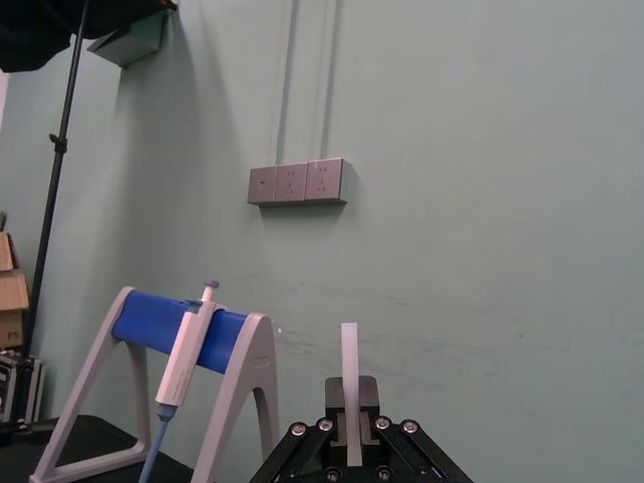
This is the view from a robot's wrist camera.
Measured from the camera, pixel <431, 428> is 27in away.
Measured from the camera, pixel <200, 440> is 39in away.
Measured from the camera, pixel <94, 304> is 54in away.
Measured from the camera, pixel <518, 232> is 25in away.
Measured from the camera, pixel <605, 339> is 22in away.
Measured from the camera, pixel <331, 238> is 33in away.
